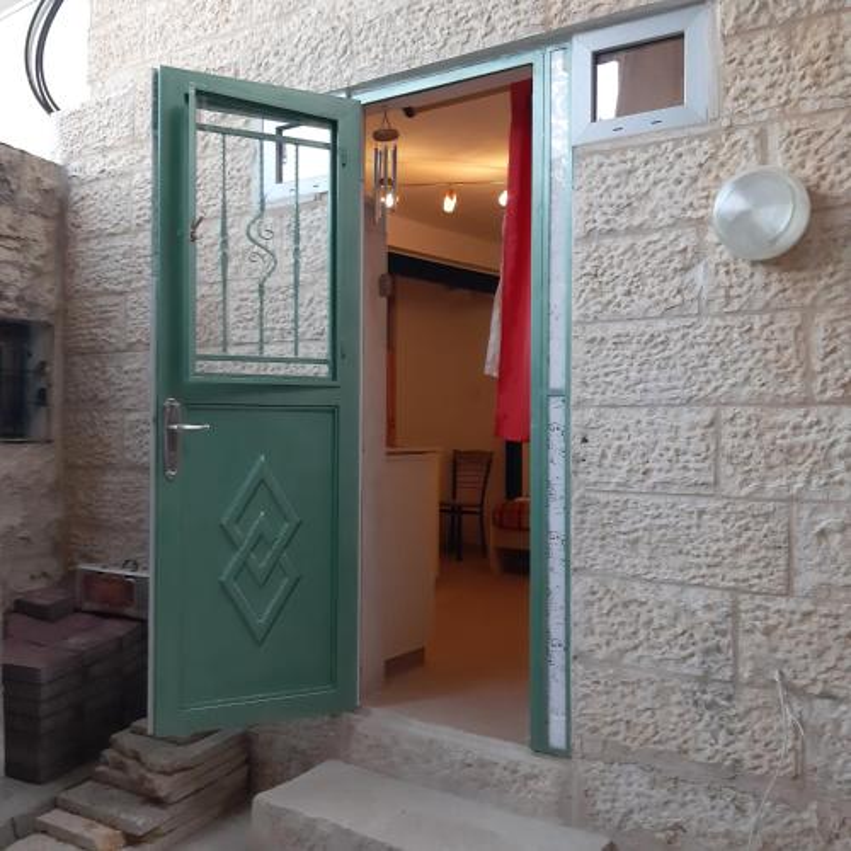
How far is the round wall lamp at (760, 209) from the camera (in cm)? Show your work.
Opposite edges: (710, 214), (810, 214)
Physical size ≈ 24.6 cm
Size in pixels = 810 - 710 = 100 px
Focal length ≈ 850 px
Distance from the camera = focal length × physical size / size in pixels = 850 × 24.6 / 100 = 209.1 cm
